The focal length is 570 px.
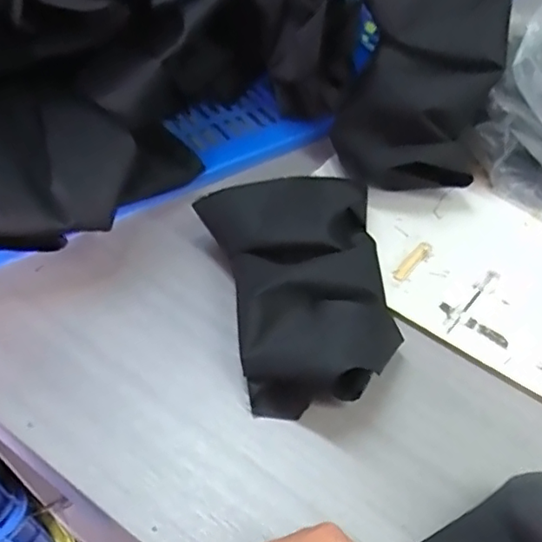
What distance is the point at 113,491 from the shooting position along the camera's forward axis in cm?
41.8

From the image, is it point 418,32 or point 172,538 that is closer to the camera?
point 172,538

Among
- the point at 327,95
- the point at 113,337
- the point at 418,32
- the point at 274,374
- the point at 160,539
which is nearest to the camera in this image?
the point at 160,539

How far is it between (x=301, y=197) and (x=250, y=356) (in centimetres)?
16.2

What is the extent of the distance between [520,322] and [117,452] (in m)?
0.369

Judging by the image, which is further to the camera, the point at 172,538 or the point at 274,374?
the point at 274,374

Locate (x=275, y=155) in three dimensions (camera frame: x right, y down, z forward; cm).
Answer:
(0.7, -12.5, 64.9)

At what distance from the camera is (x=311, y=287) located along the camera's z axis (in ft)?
1.582

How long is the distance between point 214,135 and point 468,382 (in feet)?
1.270

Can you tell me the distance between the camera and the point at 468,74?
564 mm

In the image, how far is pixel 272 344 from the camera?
0.457 meters

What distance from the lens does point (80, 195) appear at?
505 mm

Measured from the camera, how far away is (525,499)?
1.123 ft

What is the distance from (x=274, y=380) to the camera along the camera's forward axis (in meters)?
0.451

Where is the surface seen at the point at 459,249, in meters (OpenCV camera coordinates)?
(0.192, -0.021, 0.578)

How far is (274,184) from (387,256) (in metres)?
0.129

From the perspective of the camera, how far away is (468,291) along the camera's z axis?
542 millimetres

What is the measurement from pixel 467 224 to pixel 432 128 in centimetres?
10.8

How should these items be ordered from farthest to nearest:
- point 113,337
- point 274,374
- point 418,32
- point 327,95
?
point 327,95
point 418,32
point 113,337
point 274,374

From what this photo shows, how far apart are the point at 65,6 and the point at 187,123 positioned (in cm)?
18.4

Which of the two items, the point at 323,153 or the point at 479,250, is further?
the point at 323,153

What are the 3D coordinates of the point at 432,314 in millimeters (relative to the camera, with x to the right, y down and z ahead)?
(149, 41, 519)

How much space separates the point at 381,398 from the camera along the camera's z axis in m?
0.468
